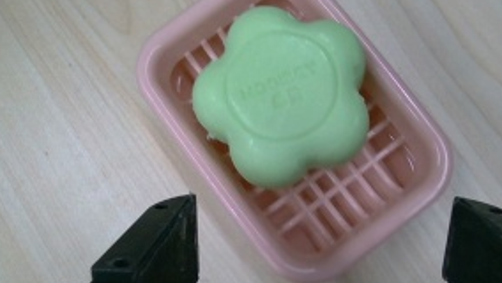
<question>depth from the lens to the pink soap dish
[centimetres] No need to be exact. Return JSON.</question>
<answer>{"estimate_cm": 15}</answer>
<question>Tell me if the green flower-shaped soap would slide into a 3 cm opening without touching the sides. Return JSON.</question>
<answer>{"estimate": false}</answer>
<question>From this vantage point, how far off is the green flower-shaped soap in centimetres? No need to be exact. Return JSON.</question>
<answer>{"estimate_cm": 13}</answer>
